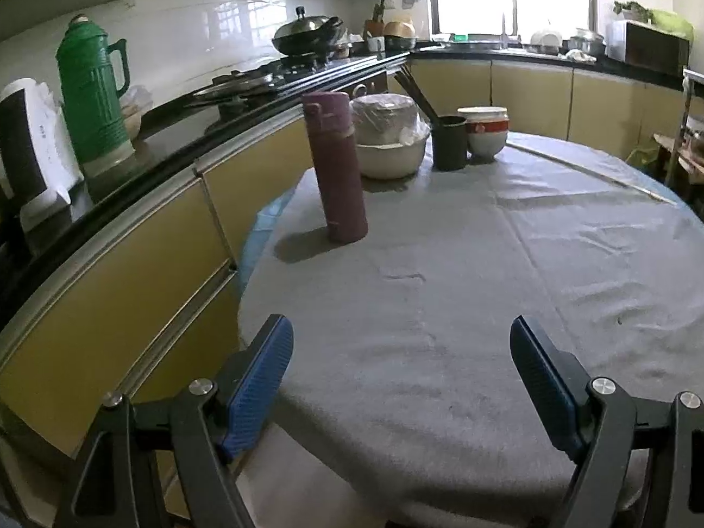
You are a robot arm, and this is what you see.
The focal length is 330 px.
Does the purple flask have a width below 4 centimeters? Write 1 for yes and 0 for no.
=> 0
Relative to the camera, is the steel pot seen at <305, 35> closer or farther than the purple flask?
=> Farther
